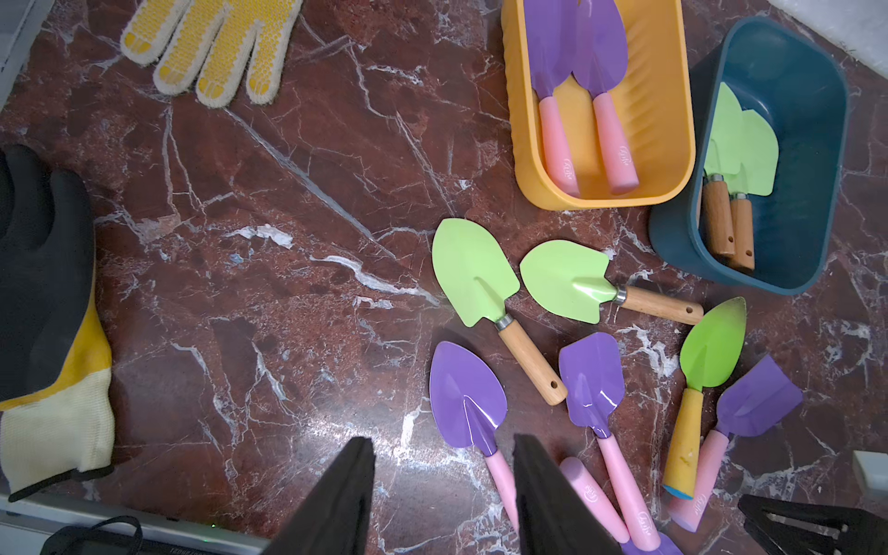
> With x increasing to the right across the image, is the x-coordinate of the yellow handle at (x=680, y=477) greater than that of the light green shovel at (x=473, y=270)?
Yes.
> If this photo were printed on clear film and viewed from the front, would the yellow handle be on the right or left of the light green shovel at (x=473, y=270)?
Right.
